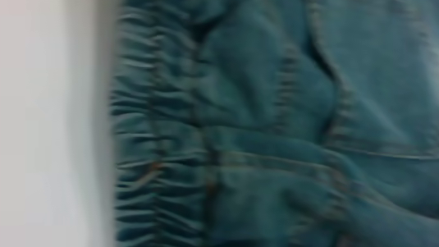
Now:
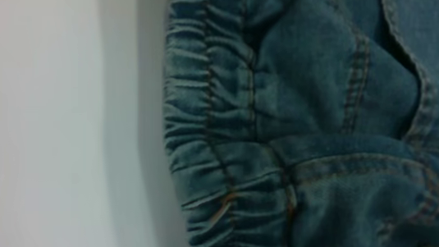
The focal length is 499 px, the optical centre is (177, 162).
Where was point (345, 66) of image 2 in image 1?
[276, 68]
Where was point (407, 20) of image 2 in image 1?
[332, 36]
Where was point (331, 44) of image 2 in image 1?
[265, 46]
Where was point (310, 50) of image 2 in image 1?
[246, 49]
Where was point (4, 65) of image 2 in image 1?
out of view
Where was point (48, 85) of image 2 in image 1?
[5, 56]
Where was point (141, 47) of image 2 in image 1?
[95, 31]
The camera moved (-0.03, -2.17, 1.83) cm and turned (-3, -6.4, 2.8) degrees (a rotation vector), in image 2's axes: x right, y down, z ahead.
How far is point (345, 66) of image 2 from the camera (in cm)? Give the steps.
Same point in image 1: (276, 68)
Lens distortion: small
With the camera's turn undone = (276, 68) rotated by (3, 6.4, -2.8) degrees = (331, 31)
Disparity in y = 31 - 66 = -35 px
Pixels from centre = 31 - 162 = -131 px
Depth = (focal length * move down - pixels from centre * move ahead) / disparity = (499 * (-2.17) - (-131) * 1.83) / (-35) = (-1082.83 - (-239.73)) / (-35) = -843.1 / (-35) = 24.1 cm
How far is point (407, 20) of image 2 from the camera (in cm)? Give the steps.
Same point in image 1: (332, 36)
Lens distortion: small
With the camera's turn undone = (332, 36) rotated by (3, 6.4, -2.8) degrees = (391, -8)
Disparity in y = -8 - 20 = -28 px
Pixels from centre = -8 - 162 = -170 px
Depth = (focal length * move down - pixels from centre * move ahead) / disparity = (499 * (-2.17) - (-170) * 1.83) / (-28) = (-1082.83 - (-311.1)) / (-28) = -771.73 / (-28) = 27.6 cm
